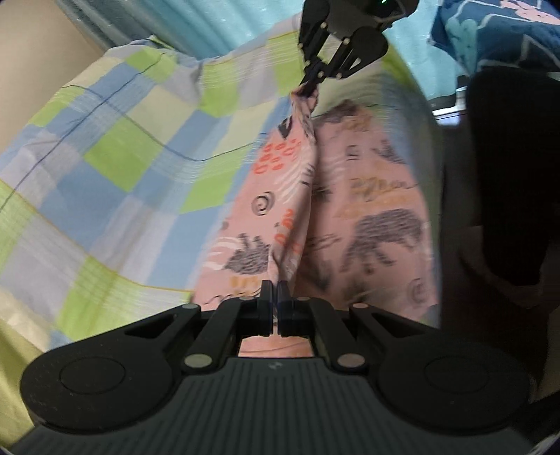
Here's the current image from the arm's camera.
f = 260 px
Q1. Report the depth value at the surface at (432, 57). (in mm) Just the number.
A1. 693

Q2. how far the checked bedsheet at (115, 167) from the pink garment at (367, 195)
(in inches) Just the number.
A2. 20.4

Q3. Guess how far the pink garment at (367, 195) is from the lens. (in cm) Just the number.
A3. 31.1

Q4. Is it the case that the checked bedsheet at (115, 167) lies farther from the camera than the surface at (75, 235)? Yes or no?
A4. Yes.

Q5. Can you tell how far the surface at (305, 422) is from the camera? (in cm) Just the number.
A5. 4.3

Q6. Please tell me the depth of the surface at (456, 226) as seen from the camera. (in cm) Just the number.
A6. 67.9

